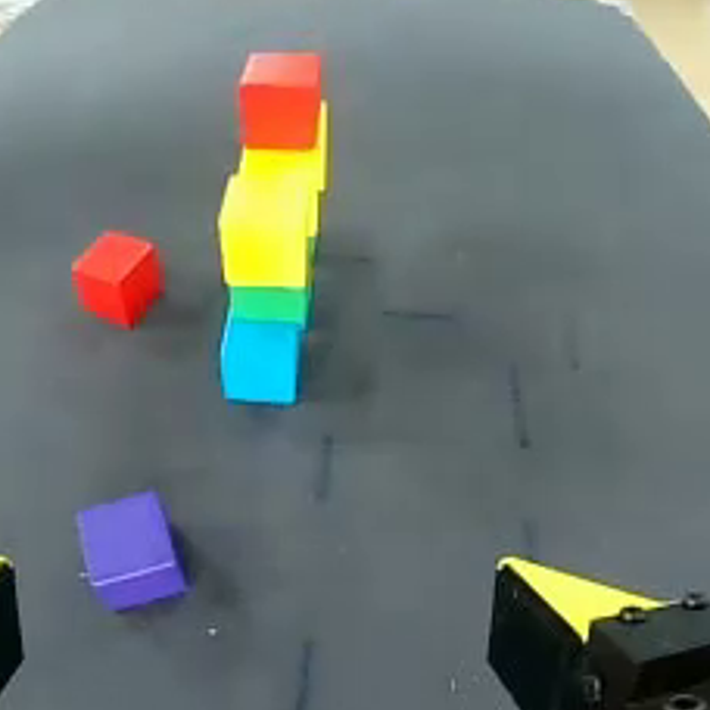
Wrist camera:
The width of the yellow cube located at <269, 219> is 3 centimetres.
